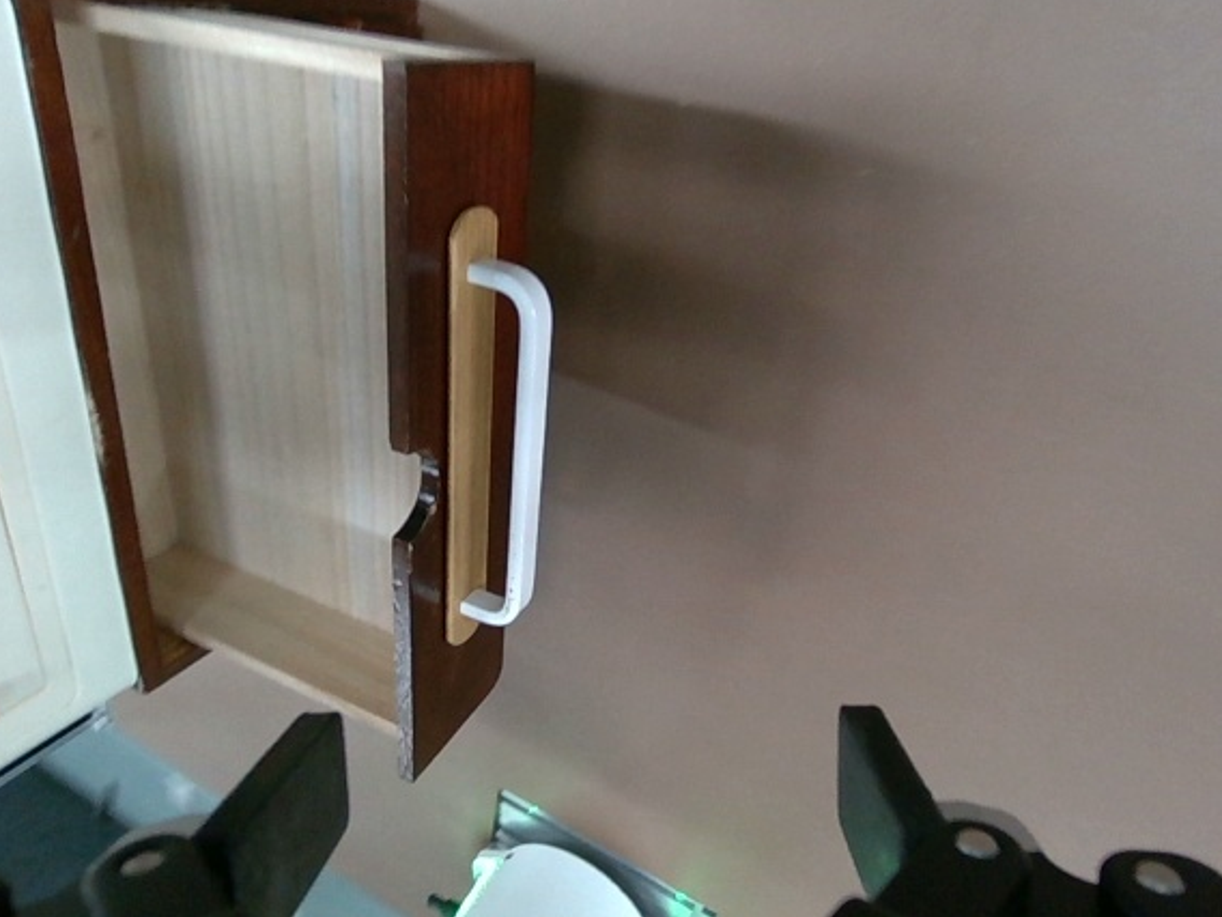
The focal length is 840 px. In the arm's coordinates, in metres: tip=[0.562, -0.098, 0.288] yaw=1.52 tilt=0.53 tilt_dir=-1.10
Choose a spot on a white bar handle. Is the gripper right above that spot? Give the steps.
White bar handle: pixel (528, 442)
Going straight down, the gripper lands at: (885, 302)
Gap right in the picture ≈ -0.110 m
Gap up in the picture ≈ -0.034 m
Picture right, in the arm's axes = (cos(yaw), sin(yaw)) = (cos(1.52), sin(1.52)) = (0.051, 0.999)
Picture up, in the arm's axes = (-sin(yaw), cos(yaw)) = (-0.999, 0.051)
Move = gap right × picture right + gap up × picture up = -0.110 × (0.051, 0.999) + (-0.034) × (-0.999, 0.051) = (0.028, -0.112) m
New position = tip + move = (0.562, -0.098) + (0.028, -0.112) = (0.590, -0.210) m
Distance to move = √(0.028² + (-0.112)²) = 0.115 m
Lined up (within 0.02 m)? 0.115 ≥ 0.02, so no
